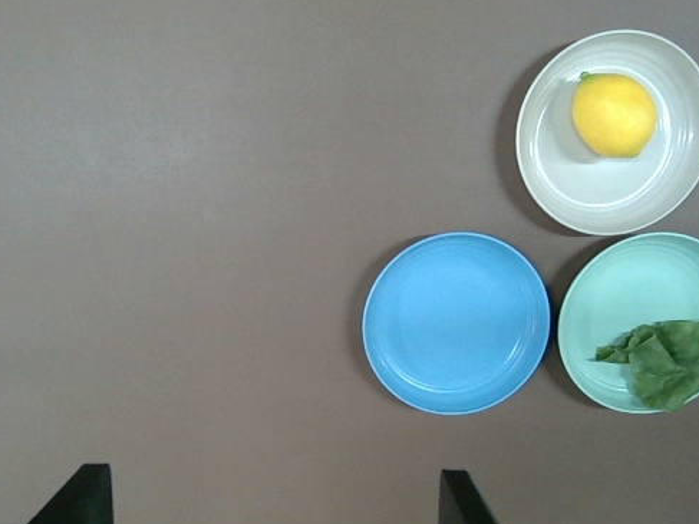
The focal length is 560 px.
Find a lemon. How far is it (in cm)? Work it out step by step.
Location: (612, 115)
Edges: (614, 73), (614, 157)
Apparent size = 157 − 73 = 84 px
Physical size ≈ 7.5 cm
Depth = focal length × physical size ÷ apparent size = 560 × 7.5 ÷ 84 = 50.0 cm
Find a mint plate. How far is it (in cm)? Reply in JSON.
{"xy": [629, 280], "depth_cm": 59.1}
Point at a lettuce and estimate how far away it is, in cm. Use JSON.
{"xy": [666, 356], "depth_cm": 58.7}
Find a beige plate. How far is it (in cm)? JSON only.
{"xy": [594, 197], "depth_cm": 57.1}
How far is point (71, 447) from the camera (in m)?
0.636
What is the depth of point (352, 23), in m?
0.549
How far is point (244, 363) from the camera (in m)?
0.617
